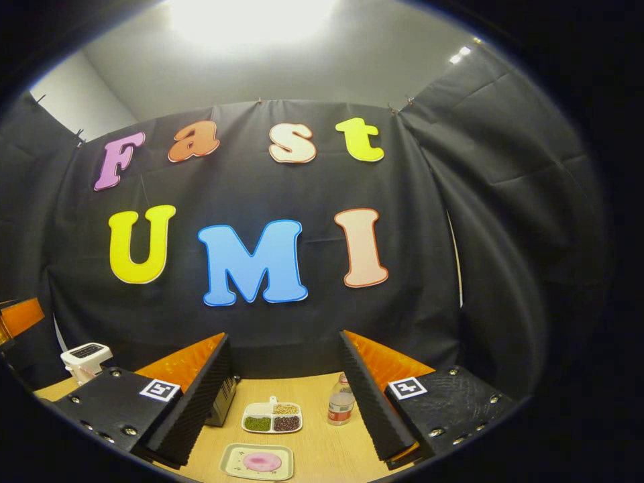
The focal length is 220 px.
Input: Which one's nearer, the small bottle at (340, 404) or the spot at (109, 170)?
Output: The small bottle at (340, 404).
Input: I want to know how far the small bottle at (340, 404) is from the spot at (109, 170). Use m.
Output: About 1.248 metres.
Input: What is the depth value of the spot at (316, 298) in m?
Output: About 0.646 metres.
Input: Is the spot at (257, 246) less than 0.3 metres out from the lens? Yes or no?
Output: No.
